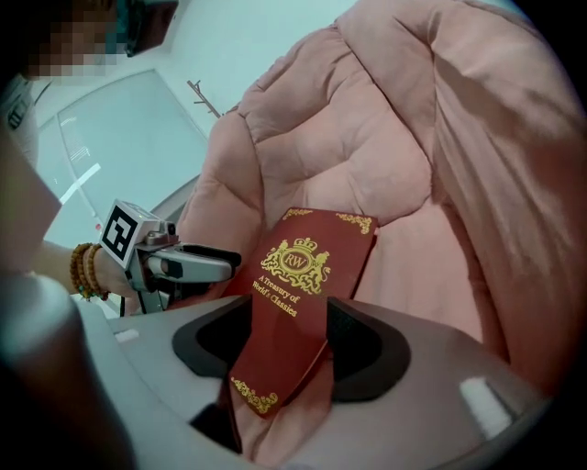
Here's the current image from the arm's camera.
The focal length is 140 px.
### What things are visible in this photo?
The photo shows a dark red book with gold decoration, a padded pink seat or cushion, gripper jaws, a second gripper device with a black-and-white marker, part of a person wearing beaded bracelets, and a thin branch-like object.

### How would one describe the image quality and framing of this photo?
Wide-angle distortion with dark corners, and a cool tint in the background.

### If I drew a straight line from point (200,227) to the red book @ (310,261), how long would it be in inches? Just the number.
10.1

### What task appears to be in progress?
Handling a book with hand-held grippers.

